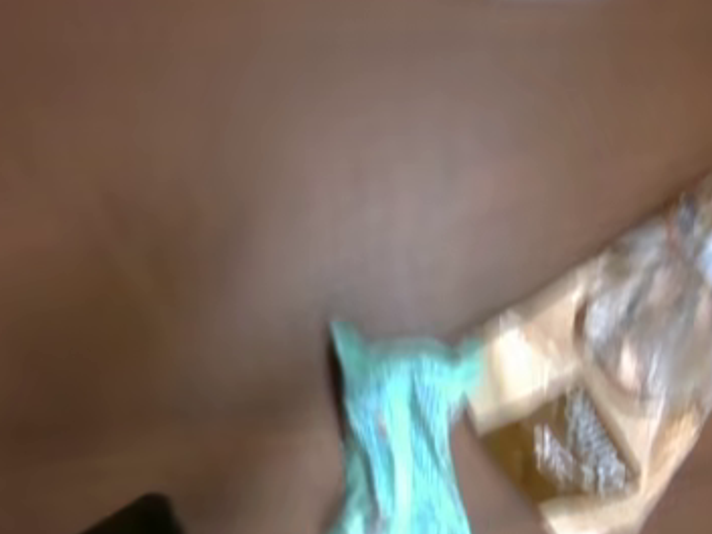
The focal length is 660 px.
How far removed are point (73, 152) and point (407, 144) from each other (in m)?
0.17

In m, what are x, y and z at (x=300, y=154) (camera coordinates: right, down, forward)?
(-0.029, -0.061, 0.369)

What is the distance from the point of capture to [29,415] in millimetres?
347

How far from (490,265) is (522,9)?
0.508 ft

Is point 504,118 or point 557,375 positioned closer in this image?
point 557,375

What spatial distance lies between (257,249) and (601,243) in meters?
0.20

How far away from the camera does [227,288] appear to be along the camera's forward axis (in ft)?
1.18

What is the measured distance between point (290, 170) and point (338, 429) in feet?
0.47

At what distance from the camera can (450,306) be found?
373mm

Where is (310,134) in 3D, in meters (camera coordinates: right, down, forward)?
(-0.024, -0.072, 0.370)

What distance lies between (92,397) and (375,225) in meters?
0.17

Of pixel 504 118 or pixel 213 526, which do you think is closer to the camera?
pixel 213 526

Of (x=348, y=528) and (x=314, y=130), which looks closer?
(x=348, y=528)

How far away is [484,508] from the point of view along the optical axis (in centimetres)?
36.8

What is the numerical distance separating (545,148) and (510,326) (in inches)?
4.26

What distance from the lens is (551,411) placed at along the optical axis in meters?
0.36

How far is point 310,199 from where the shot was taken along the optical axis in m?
0.37

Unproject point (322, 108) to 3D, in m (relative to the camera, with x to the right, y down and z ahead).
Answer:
(-0.017, -0.087, 0.372)

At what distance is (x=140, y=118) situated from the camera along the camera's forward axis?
362mm

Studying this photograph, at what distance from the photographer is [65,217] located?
354 mm

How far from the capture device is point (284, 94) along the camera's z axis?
0.37 m
